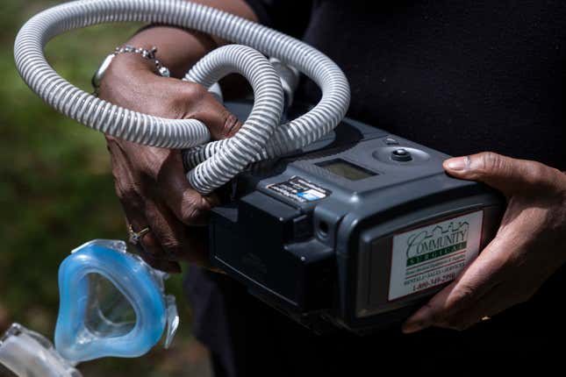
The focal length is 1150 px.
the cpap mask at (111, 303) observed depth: 92.8 cm
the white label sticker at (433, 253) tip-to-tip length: 7.8 cm
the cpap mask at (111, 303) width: 9.5 cm
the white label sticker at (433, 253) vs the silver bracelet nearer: the white label sticker
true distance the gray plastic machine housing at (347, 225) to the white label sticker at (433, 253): 7.8 cm
